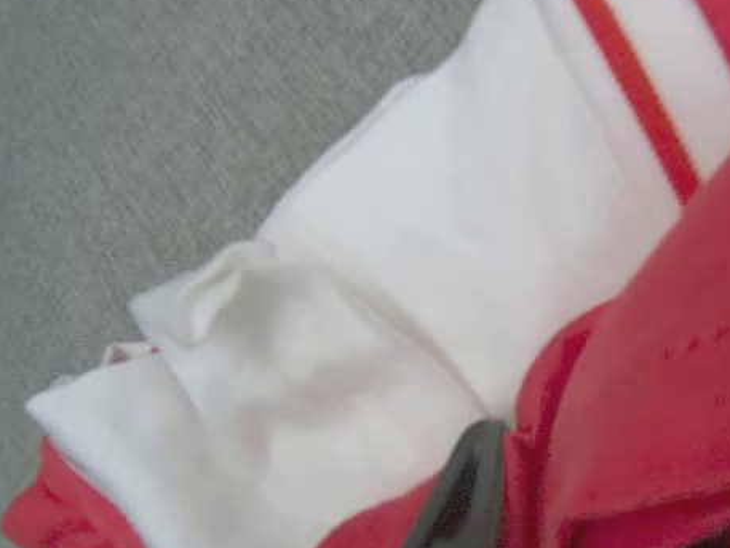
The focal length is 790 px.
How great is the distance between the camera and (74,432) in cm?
14.0

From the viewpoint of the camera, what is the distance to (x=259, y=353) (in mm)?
139

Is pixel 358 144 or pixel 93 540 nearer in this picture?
pixel 358 144

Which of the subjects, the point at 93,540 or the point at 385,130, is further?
the point at 93,540

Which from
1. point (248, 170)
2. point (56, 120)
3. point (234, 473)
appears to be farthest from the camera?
point (56, 120)

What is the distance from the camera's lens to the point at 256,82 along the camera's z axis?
15.8 cm

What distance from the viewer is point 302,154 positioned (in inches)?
5.87

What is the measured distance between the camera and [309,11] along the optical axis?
0.153 metres

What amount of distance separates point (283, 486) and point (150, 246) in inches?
2.39

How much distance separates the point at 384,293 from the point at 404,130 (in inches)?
1.06

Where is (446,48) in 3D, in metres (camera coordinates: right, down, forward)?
(0.014, -0.037, 0.136)

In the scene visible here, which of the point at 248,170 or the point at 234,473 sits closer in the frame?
the point at 234,473

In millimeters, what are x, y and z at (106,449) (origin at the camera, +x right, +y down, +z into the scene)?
(-42, 29, 137)

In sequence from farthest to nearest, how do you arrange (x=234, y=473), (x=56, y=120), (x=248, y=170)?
1. (x=56, y=120)
2. (x=248, y=170)
3. (x=234, y=473)

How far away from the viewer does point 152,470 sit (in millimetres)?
133

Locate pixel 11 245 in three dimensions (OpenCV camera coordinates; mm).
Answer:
(-77, -5, 194)

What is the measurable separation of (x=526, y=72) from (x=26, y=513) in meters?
0.132

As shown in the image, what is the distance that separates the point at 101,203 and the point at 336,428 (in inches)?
3.05

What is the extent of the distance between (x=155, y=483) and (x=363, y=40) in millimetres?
83

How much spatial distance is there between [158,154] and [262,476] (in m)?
0.071

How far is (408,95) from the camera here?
13.5 cm

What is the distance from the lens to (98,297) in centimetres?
17.5

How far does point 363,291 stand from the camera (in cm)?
13.4
